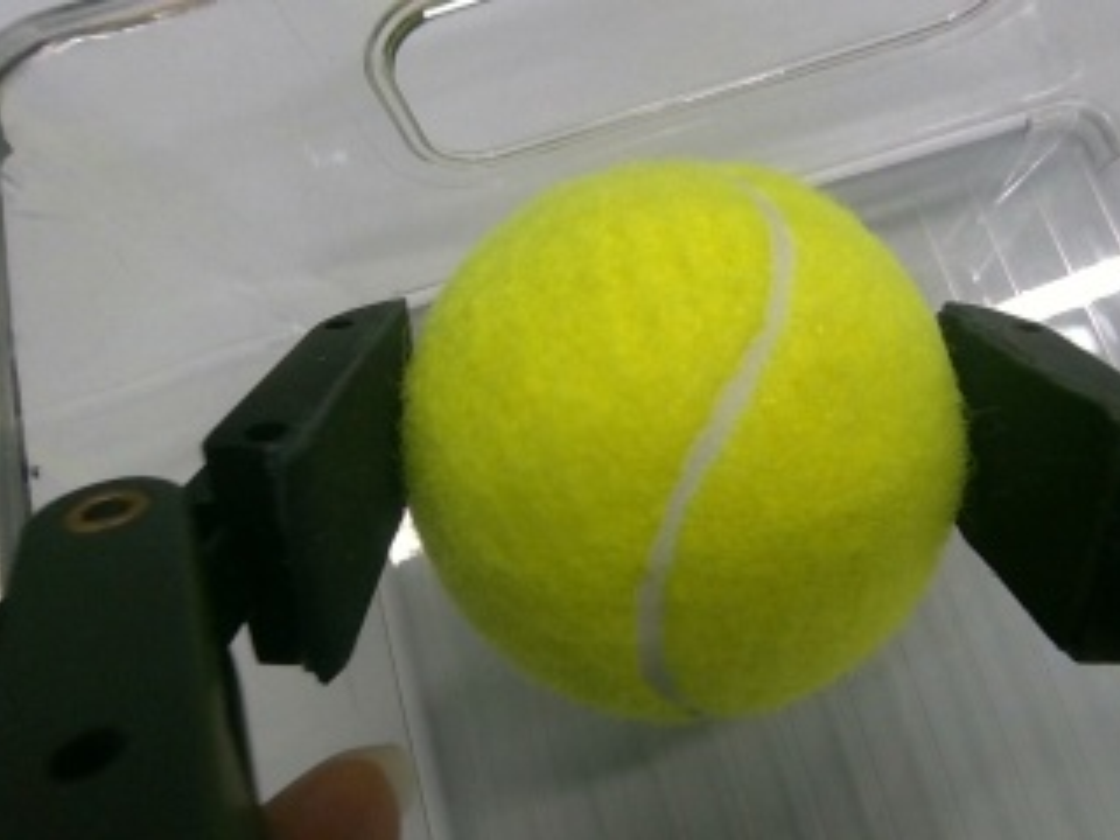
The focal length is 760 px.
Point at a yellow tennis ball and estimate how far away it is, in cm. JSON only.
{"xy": [687, 456], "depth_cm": 7.7}
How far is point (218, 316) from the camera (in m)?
0.159
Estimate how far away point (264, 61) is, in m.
0.172
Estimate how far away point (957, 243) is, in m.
0.137
